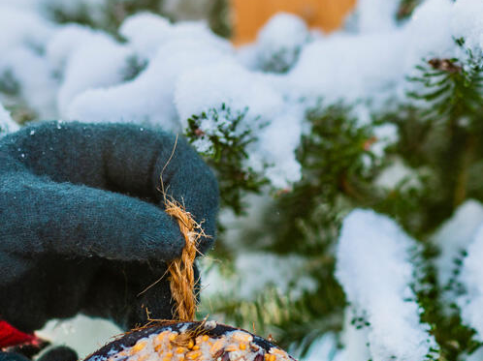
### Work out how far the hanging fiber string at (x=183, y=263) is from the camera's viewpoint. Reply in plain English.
Seen from the camera, the hanging fiber string at (x=183, y=263) lies at a depth of 14.2 in.

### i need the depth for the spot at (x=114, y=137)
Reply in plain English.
Judging by eye, the spot at (x=114, y=137) is 14.9 in from the camera.

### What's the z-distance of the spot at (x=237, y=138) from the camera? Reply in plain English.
The spot at (x=237, y=138) sits 15.8 in from the camera.

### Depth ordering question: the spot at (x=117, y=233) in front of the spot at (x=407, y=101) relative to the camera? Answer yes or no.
yes

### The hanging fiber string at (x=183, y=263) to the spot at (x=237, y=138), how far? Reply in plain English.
Measured point to point, the hanging fiber string at (x=183, y=263) and the spot at (x=237, y=138) are 3.0 in apart.

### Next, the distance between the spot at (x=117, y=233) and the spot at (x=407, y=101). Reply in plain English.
In the real scene, the spot at (x=117, y=233) and the spot at (x=407, y=101) are separated by 7.2 in, point to point.

